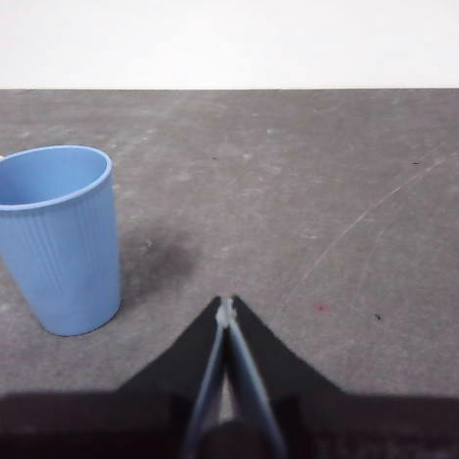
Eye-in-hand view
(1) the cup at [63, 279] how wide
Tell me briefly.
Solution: That'd be about 69 millimetres.
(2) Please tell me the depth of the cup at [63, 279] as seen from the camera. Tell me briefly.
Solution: Close to 261 millimetres.
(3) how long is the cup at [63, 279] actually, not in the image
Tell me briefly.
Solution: 124 millimetres.
